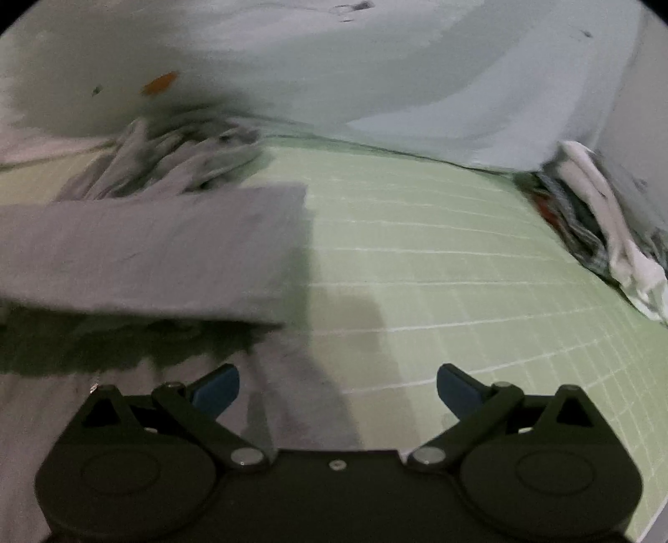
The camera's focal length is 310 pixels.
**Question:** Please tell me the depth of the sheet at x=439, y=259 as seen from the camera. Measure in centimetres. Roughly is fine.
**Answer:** Approx. 30 centimetres

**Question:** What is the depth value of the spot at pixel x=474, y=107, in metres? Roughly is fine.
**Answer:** Approx. 0.42 metres

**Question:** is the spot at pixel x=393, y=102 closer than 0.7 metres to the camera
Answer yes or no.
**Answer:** Yes

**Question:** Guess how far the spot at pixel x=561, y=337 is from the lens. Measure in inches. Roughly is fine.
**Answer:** Approx. 10 inches

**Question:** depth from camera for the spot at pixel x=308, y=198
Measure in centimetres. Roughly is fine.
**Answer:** Approx. 33 centimetres

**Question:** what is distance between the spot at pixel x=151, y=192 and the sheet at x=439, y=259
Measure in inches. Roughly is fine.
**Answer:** Approx. 12 inches

